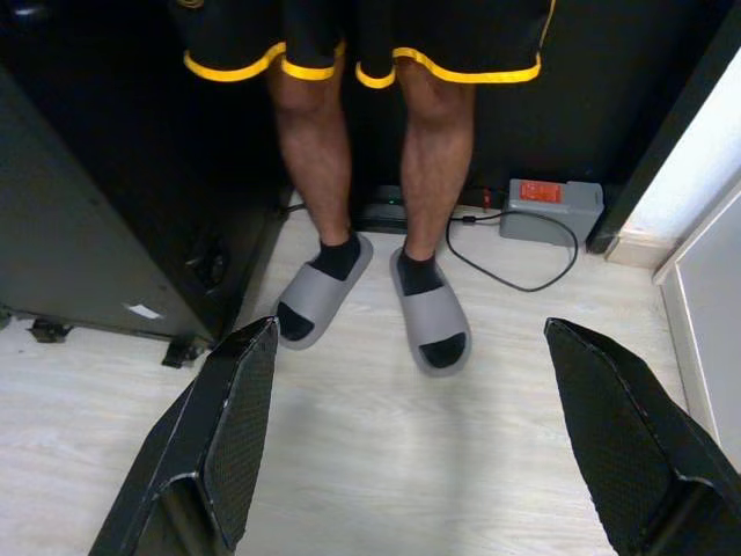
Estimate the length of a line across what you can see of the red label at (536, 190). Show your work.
True span ≈ 7.4 cm
Endpoints: (520, 189), (561, 193)
Span in pixels = sqrt((561 - 520)^2 + (193 - 189)^2) = 41 px
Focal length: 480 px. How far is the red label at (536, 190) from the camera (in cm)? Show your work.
Depth = focal length * true span / span in pixels = 480 * 7.4 / 41 = 86.6 cm
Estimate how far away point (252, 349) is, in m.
0.092
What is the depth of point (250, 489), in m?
0.086
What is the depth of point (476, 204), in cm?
96.2
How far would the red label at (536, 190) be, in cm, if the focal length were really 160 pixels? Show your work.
Depth = focal length * true span / span in pixels = 160 * 7.4 / 41 = 28.9 cm
